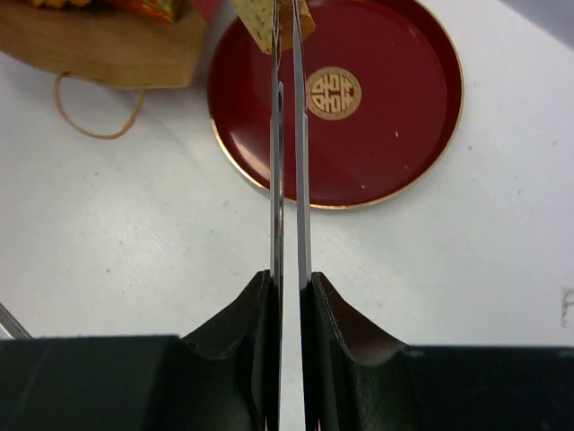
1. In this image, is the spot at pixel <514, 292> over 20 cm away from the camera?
yes
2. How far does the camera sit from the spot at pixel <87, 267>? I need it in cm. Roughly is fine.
42 cm
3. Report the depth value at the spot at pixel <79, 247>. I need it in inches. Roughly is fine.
17 in
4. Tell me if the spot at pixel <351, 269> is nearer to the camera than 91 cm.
yes
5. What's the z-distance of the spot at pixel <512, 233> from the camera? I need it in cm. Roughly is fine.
40 cm
